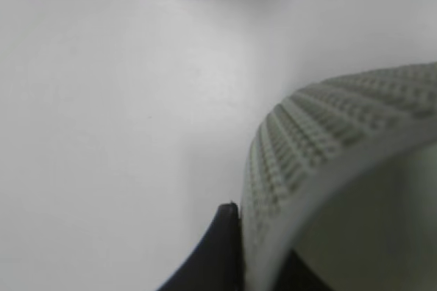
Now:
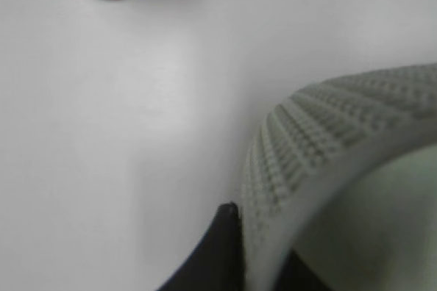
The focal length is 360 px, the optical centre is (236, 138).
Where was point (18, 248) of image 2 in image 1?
[131, 230]
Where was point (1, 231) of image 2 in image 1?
[116, 213]
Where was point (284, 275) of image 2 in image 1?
on the gripper
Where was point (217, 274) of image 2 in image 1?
on the gripper
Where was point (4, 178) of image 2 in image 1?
[120, 165]
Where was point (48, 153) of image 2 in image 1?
[158, 142]
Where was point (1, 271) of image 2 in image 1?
[116, 251]
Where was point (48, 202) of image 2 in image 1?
[158, 188]
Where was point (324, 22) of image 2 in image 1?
out of view
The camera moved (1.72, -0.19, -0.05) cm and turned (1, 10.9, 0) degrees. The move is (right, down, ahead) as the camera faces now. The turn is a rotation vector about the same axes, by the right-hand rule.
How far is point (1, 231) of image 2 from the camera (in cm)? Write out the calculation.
In image 1: (116, 213)
Lens distortion: small
Without the rotation = (116, 213) rotated by (-1, -10.9, 0) degrees = (33, 227)
Parallax in x = 33 − 1 = 32 px
Pixels from centre = 33 − 236 = -203 px
Depth = (focal length × move right − pixels from centre × move ahead) ÷ parallax = (360 × 1.72 − (-203) × (-0.05)) ÷ 32 = (619.2 − 10.15) ÷ 32 = 609.05 ÷ 32 = 19.0 cm
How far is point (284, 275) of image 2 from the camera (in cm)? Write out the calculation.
In image 1: it moves with the camera, so can't triangulate
Depth ≈ 7.8 cm
